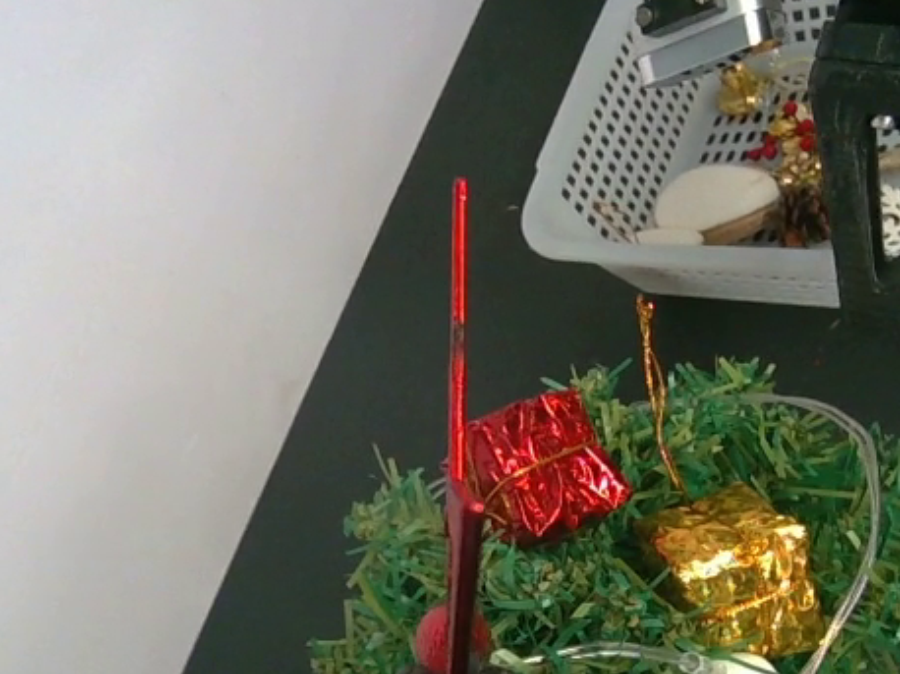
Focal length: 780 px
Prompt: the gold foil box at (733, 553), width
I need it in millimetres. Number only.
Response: 33

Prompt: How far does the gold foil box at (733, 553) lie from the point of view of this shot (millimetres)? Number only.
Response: 176

